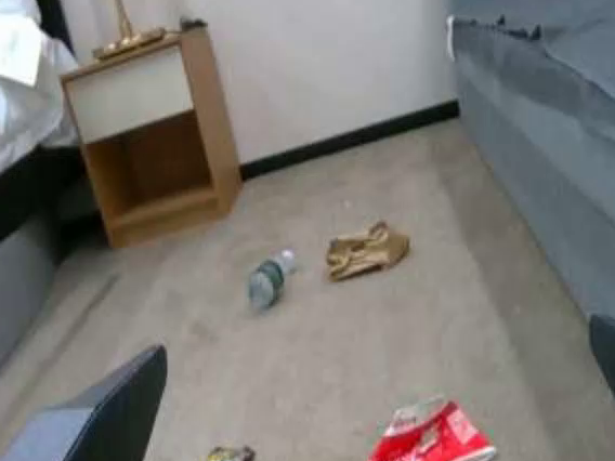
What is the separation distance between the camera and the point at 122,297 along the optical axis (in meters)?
1.435

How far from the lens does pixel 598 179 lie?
59.9cm

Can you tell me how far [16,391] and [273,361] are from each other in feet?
1.984

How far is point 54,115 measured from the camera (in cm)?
157.6

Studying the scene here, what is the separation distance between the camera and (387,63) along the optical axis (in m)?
1.904

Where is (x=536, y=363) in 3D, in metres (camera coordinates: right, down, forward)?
(0.331, 0.144, 0.747)

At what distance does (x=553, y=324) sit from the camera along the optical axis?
0.809m

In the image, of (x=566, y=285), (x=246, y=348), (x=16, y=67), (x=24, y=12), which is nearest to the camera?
(x=566, y=285)

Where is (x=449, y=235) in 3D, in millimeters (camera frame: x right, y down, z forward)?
(314, 9, 1168)

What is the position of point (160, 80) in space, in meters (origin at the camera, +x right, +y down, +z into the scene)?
(-0.434, -0.331, 1.645)

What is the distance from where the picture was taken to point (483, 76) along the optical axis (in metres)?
1.144

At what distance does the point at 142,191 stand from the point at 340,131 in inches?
29.75

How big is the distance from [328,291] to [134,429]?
102.3 cm

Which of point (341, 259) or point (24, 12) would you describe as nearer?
point (341, 259)

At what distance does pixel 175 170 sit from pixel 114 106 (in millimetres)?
377

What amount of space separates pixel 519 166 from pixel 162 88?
3.532 ft

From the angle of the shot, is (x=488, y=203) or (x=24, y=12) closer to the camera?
(x=488, y=203)

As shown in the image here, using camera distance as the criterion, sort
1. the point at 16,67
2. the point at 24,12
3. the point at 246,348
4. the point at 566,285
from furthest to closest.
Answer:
the point at 24,12 → the point at 16,67 → the point at 246,348 → the point at 566,285

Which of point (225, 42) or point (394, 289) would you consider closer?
point (394, 289)

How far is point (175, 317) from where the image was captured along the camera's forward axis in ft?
4.052

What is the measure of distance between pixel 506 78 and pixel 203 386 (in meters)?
0.683

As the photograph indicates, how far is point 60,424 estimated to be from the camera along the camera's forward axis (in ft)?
0.305

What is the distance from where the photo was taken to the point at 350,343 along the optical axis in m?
0.936
